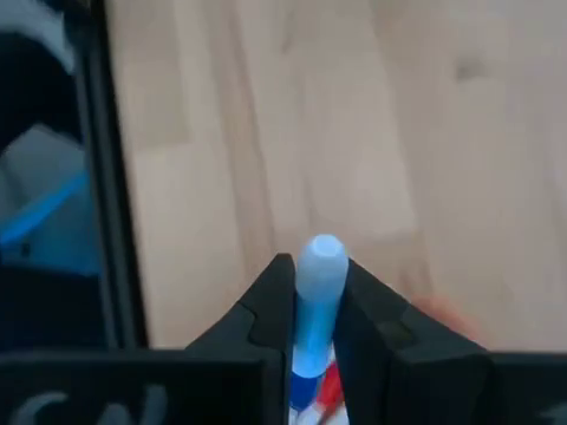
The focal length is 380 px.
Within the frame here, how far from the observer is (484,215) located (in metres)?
0.256

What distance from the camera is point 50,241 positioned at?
0.998 metres

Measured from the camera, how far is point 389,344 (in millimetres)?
63

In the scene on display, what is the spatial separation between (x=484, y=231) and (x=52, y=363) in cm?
26.9

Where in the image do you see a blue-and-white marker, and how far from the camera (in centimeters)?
(317,283), 8.7 centimeters

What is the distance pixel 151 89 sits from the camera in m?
0.273

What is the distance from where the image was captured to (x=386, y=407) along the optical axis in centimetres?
6.4

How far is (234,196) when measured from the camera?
26.4 cm

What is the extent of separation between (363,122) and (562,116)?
5.25 inches

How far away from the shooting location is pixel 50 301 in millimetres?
508

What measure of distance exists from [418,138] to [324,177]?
0.227ft

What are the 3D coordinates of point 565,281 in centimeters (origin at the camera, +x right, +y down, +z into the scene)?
(18.3, 4.5, 25.1)

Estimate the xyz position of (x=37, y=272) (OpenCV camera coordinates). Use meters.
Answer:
(-0.342, 0.083, 0.526)

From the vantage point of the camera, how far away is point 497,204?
25.6 cm

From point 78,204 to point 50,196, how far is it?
8.4 centimetres
